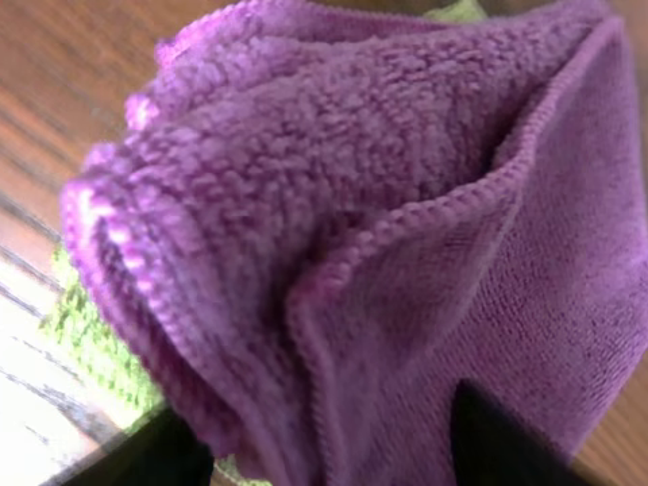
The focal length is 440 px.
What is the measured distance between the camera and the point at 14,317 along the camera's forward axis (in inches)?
5.33

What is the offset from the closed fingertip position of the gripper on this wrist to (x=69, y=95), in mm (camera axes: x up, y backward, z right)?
(78, -37, -77)

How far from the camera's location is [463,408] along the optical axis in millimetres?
85

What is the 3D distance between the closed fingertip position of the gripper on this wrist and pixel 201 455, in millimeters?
27

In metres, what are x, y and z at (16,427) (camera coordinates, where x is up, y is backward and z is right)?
(-0.059, -0.139, -0.098)

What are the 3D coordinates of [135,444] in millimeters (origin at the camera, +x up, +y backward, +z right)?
(-30, -64, -28)

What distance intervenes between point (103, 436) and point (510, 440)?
13.6 cm

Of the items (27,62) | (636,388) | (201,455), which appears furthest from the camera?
(636,388)

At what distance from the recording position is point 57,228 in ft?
0.446

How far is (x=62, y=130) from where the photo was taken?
13.3 centimetres

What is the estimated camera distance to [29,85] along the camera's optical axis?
0.129m

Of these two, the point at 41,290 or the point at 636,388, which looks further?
the point at 636,388

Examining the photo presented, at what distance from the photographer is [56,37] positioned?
0.424 ft

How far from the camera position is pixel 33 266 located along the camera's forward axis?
5.32 inches

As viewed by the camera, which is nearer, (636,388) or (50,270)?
(50,270)

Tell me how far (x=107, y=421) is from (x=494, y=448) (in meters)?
0.129

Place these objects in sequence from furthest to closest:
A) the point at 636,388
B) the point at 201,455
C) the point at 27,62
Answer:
the point at 636,388
the point at 27,62
the point at 201,455

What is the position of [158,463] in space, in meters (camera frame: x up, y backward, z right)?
(-0.033, -0.066, -0.025)

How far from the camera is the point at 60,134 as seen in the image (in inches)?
5.23

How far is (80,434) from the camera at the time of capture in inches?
5.70

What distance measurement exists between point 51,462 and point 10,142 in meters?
0.103

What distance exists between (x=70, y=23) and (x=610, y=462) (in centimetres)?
29.9

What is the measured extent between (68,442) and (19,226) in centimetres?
7.2

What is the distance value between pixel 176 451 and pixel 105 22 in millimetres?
125

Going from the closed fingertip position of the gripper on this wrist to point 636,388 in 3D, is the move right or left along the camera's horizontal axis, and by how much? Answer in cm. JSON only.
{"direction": "right", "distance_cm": 15.9}

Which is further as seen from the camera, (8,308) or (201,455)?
(8,308)
